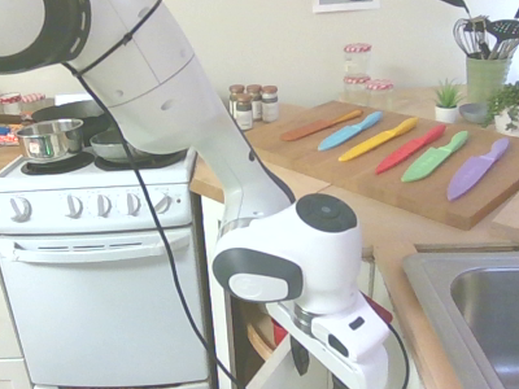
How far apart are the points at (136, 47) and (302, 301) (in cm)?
36.4
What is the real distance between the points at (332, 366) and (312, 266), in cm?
18.4
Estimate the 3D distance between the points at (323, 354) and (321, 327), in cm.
8.4
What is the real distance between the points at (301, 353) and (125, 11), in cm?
56.1
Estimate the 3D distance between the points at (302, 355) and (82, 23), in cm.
58.4
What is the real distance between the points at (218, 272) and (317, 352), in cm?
20.7
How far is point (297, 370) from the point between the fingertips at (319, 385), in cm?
3.9
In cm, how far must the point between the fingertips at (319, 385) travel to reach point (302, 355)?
5.3
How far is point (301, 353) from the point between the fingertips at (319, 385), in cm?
6.0
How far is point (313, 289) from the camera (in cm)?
59.7
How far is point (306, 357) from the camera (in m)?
0.78
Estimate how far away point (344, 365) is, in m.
0.65
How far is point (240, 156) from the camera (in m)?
0.64
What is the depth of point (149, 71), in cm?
46.0
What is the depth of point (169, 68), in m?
0.47
